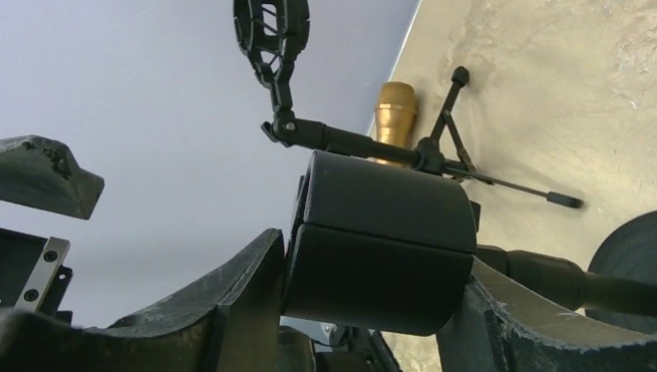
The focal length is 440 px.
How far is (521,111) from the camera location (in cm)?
36.3

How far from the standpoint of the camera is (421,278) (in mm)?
111

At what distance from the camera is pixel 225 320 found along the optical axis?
8.3cm

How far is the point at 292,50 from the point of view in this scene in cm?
29.8

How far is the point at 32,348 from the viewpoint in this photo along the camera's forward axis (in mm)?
40

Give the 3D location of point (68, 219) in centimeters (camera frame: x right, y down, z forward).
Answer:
(-34.6, 4.4, 60.8)

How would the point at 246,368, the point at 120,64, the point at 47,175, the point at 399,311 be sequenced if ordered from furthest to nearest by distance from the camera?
the point at 120,64 > the point at 47,175 > the point at 399,311 > the point at 246,368

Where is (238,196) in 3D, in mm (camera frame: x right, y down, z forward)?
(-134, 15, 669)

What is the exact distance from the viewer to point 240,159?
642mm

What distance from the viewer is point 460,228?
113 mm

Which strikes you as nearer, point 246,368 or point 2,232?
point 246,368

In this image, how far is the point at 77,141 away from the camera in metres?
0.57

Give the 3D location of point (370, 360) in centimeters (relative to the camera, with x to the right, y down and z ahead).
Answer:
(4.8, 19.7, 48.7)

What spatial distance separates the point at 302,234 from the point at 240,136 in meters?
0.54

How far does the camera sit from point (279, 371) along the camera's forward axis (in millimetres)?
421

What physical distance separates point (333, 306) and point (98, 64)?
53.1cm

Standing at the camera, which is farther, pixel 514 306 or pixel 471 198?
pixel 471 198

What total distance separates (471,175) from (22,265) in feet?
1.06

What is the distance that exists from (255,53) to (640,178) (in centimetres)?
27.7

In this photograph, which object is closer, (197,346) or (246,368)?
(197,346)

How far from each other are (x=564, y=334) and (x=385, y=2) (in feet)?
1.95

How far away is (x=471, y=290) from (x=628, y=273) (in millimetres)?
216

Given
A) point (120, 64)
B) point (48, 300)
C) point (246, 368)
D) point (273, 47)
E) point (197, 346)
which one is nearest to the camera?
point (197, 346)
